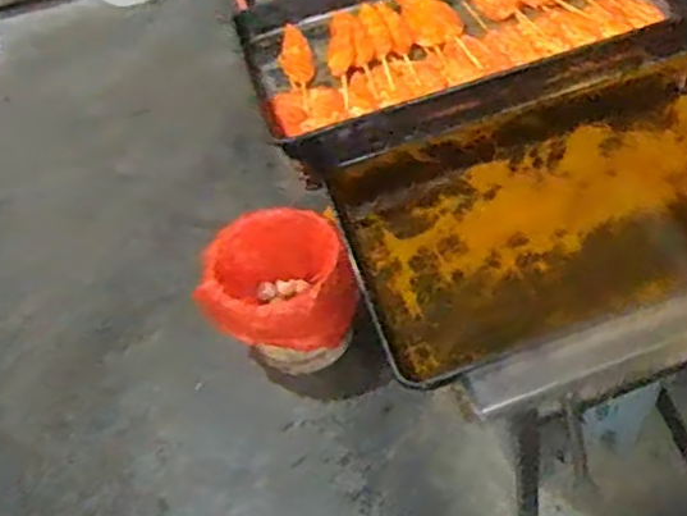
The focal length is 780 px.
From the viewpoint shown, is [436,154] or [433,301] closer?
[433,301]

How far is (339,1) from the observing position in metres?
1.30

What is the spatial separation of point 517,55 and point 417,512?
876 mm

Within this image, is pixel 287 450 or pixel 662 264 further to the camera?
pixel 287 450

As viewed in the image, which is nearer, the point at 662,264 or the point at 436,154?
the point at 662,264

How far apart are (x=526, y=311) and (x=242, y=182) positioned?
134.5cm

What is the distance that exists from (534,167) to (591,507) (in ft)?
2.36

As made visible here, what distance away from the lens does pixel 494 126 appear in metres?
1.03

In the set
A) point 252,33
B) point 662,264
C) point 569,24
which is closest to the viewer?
point 662,264

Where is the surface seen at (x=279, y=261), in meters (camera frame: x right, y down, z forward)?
(-0.128, 0.009, 1.694)

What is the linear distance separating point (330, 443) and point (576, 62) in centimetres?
89.9

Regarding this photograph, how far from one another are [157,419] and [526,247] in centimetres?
110.7

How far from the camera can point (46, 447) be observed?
1.76m

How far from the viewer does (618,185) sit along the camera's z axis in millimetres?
965

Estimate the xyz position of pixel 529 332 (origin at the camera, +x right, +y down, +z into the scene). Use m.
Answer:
(0.209, 0.083, 0.860)

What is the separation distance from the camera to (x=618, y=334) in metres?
0.81

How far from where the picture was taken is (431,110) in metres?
1.02

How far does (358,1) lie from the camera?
4.238ft

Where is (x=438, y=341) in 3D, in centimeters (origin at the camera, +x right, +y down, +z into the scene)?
(10.6, 9.2, 86.2)

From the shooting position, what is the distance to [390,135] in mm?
1018

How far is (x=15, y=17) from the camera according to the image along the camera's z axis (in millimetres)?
2700

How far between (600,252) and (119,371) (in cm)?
126.5

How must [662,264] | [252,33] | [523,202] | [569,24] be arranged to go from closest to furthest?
1. [662,264]
2. [523,202]
3. [569,24]
4. [252,33]
